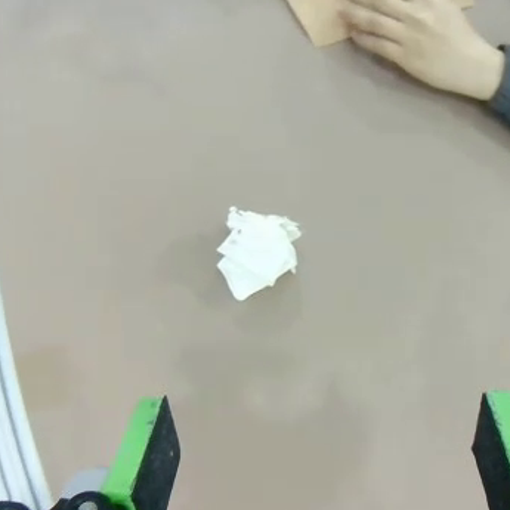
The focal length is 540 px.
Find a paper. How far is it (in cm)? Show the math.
Pixel: (256, 250)
Edge pixels: (250, 294), (265, 215)
Size in the image = sqrt((265 - 250)**2 + (294 - 215)**2) = 80 px
Actual size ~ 6.0 cm
Depth = focal length * actual size / size in the image = 540 * 6.0 / 80 = 40.5 cm
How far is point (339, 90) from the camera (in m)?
0.482
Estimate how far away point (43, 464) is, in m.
0.347
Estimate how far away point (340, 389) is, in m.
0.409
